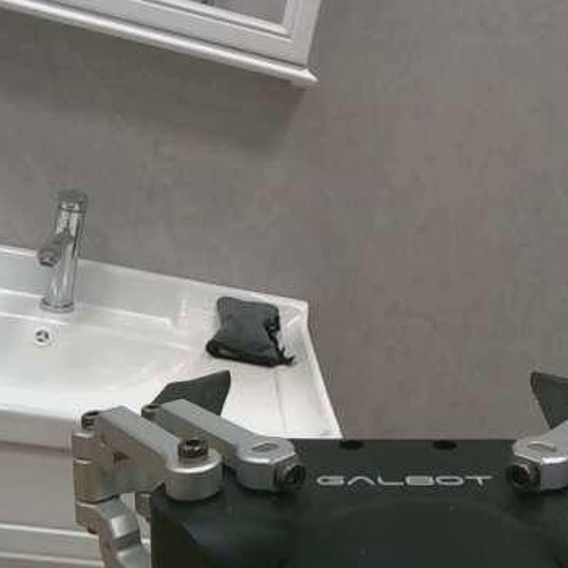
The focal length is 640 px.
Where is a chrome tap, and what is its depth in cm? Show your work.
Pixel: (60, 249)
Edges: (52, 310), (67, 190)
Apparent size = sqrt((67 - 52)**2 + (310 - 190)**2) = 121 px
Real size ~ 19.3 cm
Depth = focal length * real size / apparent size = 640 * 19.3 / 121 = 102.1 cm
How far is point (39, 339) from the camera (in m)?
0.96
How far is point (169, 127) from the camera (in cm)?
105.6
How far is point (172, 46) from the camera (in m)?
0.93
